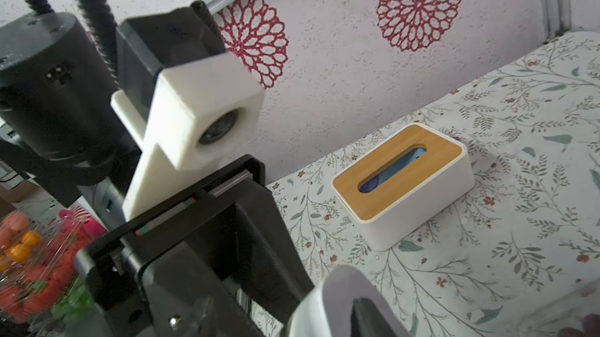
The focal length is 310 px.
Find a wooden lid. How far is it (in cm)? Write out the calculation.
Position in the image: (367, 204)
Edge pixels: (345, 203), (440, 135)
Span in pixels = √((440 − 345)² + (203 − 135)²) = 117 px
Physical span ≈ 17.3 cm
Depth = focal length × physical span ÷ span in pixels = 310 × 17.3 ÷ 117 = 45.8 cm
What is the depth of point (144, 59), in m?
0.09
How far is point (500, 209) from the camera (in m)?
0.39
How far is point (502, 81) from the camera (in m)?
0.58
